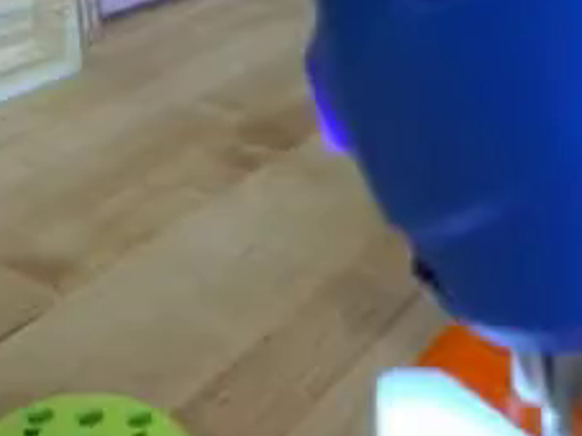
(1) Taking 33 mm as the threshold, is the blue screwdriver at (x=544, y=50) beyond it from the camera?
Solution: yes
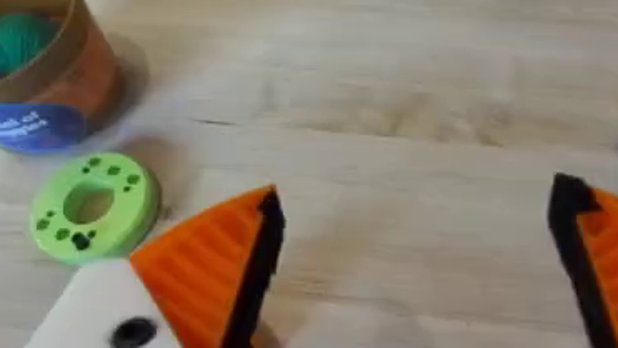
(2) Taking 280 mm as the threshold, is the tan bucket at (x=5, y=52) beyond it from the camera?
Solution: yes
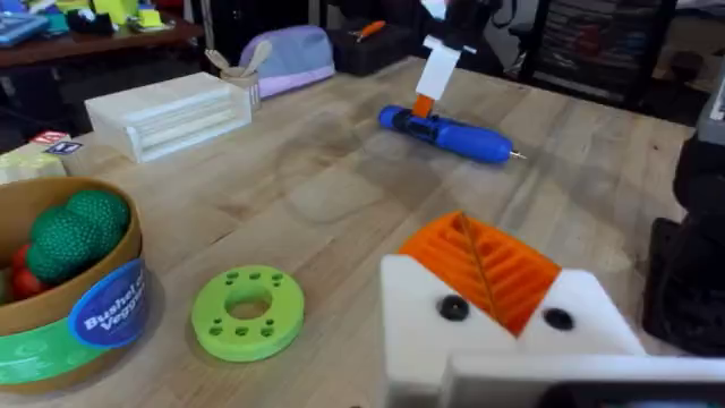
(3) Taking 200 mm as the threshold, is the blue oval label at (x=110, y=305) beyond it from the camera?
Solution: yes
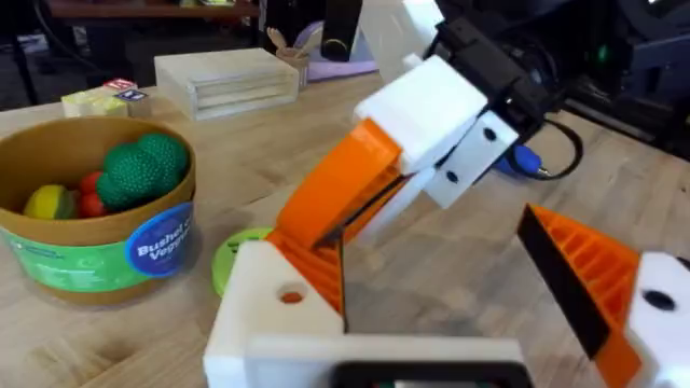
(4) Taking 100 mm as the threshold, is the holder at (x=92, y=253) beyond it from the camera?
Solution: yes
